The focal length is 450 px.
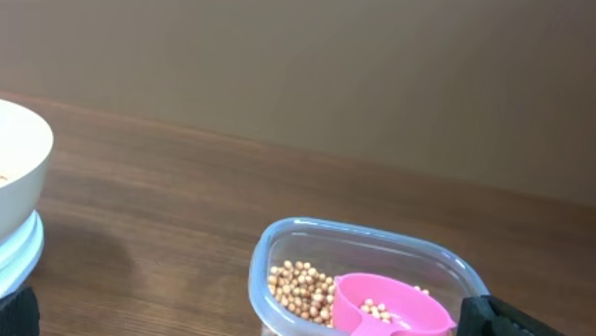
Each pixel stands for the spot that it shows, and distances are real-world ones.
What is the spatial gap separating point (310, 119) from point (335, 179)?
0.323ft

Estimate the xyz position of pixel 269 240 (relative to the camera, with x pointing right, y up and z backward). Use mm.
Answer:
(-21, -50, -315)

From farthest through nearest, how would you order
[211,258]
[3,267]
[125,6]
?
[125,6] > [211,258] > [3,267]

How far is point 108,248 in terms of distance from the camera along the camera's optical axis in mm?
370

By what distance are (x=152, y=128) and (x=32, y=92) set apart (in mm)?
189

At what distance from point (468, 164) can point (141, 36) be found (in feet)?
1.596

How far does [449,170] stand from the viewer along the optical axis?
66.1 centimetres

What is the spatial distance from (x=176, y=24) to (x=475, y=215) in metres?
0.451

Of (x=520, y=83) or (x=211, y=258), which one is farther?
(x=520, y=83)

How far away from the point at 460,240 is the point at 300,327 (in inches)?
12.71

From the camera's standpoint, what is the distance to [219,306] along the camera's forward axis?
0.346 meters

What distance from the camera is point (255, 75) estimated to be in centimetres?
59.4

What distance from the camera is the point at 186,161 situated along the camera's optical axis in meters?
0.532

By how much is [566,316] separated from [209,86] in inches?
18.60

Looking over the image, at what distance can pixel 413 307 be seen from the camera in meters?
0.324

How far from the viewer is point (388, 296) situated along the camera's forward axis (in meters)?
0.333

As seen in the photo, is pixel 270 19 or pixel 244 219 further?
pixel 270 19

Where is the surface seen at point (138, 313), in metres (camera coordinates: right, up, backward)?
(-0.117, -0.106, -0.320)

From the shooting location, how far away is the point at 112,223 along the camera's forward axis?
40.1cm

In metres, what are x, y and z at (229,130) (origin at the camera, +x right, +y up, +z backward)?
(-0.099, 0.054, -0.630)

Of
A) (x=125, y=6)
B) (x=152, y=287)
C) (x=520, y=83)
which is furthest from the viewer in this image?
(x=520, y=83)

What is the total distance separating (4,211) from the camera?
0.860 ft
